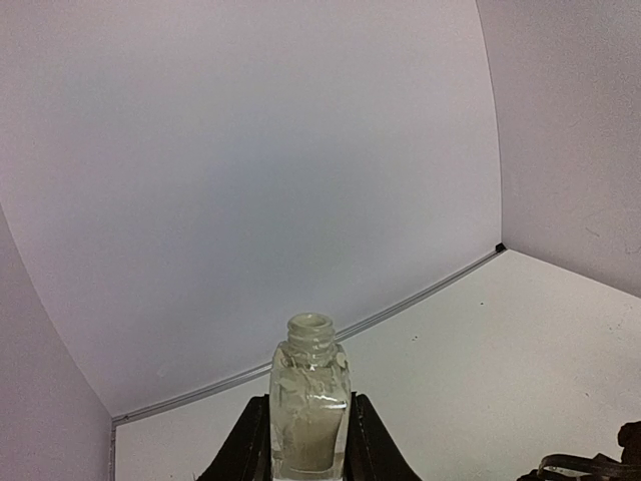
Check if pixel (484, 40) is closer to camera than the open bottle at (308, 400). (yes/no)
no
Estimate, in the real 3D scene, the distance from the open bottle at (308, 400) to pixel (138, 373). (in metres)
0.663 m
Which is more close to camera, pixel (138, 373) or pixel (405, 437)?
pixel (405, 437)
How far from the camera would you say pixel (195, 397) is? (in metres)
0.626 m
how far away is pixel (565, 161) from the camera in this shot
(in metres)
0.672 m
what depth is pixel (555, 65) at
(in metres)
0.599 m
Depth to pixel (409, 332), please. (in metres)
0.686 m
